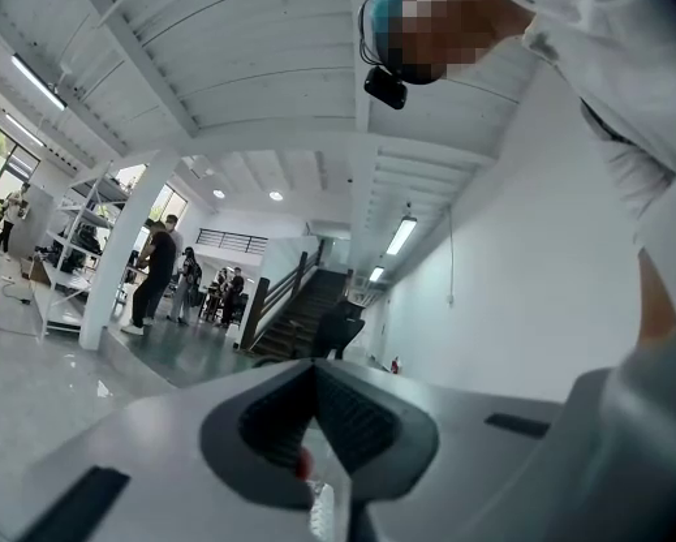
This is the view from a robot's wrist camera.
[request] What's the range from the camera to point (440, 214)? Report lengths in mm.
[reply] Roughly 2657mm
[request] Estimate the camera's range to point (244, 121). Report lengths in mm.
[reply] Roughly 1629mm
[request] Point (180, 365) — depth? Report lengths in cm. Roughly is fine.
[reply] Roughly 145cm
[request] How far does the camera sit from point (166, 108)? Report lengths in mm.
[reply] Roughly 1189mm
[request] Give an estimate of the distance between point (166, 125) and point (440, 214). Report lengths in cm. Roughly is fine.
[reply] Roughly 390cm
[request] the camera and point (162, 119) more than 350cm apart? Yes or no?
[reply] No
